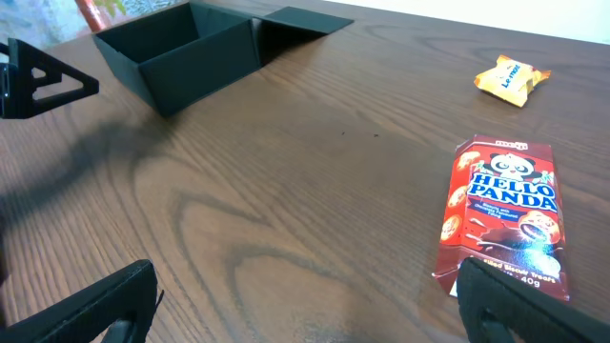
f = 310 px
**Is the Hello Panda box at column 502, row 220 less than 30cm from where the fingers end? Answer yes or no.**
Yes.

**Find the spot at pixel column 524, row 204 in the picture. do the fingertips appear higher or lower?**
In the picture, the fingertips appear lower than the spot at pixel column 524, row 204.

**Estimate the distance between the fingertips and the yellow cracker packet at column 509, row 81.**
It's 39.3cm.

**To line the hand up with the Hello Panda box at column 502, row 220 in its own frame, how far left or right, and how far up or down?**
Go 13.7cm right and 4.8cm down.

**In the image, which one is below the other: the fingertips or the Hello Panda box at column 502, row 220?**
The fingertips appear below the Hello Panda box at column 502, row 220 in the image.

